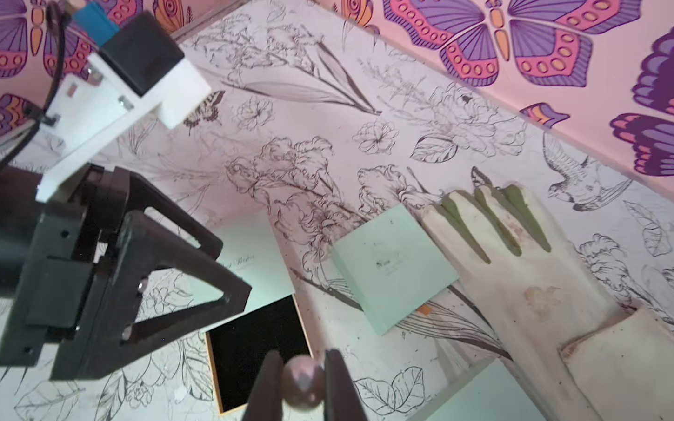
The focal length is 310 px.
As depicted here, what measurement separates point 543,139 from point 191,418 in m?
0.523

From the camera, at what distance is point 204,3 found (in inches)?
22.66

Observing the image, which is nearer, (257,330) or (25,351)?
(25,351)

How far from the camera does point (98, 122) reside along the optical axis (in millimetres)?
129

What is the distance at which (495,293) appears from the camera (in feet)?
1.143

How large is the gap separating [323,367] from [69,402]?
325 mm

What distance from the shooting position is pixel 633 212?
0.422 metres

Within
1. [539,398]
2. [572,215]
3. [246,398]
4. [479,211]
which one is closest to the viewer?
[246,398]

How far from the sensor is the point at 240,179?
0.391 meters

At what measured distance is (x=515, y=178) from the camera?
43.0cm

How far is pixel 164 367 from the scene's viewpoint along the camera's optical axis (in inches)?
11.58

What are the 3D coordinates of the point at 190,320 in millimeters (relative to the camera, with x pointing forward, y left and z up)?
(156, 75, -52)

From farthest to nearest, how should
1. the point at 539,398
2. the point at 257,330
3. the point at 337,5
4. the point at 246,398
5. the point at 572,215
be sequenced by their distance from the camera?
the point at 337,5, the point at 572,215, the point at 539,398, the point at 257,330, the point at 246,398

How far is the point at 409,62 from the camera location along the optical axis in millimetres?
512

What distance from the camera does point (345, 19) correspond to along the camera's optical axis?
1.817ft

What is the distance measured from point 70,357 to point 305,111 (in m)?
0.385

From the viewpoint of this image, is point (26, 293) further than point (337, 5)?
No

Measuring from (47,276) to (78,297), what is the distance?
0.046ft

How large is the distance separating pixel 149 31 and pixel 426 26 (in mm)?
473

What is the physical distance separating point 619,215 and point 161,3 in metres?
0.746

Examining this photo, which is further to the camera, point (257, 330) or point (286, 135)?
point (286, 135)

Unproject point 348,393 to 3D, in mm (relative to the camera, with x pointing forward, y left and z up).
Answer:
(79, -2, -41)

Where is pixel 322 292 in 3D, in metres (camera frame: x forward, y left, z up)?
(0.340, 0.018, -0.081)
